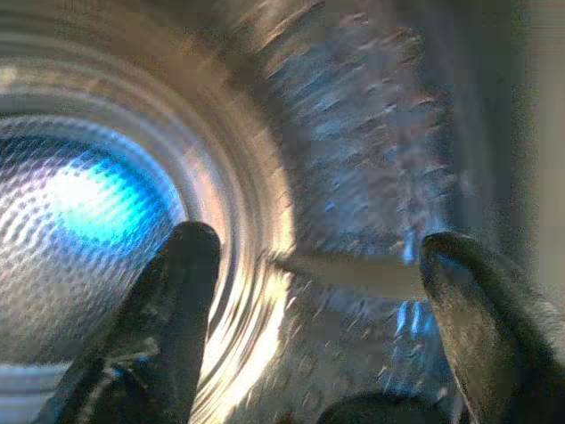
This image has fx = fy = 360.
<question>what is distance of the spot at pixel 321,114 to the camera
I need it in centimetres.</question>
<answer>I'd say 46.2 centimetres.</answer>
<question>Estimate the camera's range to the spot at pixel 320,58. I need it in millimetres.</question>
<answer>About 419 millimetres.</answer>
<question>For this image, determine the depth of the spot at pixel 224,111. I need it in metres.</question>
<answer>Around 0.510 metres.</answer>
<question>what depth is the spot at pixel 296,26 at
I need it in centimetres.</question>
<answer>That's 40.8 centimetres.</answer>
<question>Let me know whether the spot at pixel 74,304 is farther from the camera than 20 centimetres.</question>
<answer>yep</answer>
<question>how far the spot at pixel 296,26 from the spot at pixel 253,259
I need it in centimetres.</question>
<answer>Roughly 31.5 centimetres.</answer>
